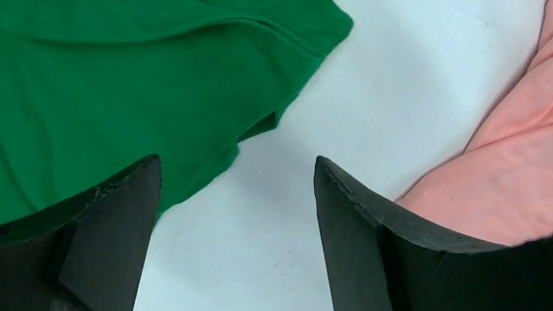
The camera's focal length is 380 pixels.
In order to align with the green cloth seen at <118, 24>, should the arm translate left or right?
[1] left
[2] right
1
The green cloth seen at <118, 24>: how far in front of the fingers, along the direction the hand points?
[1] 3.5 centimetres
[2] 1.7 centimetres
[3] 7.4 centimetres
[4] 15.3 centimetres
3
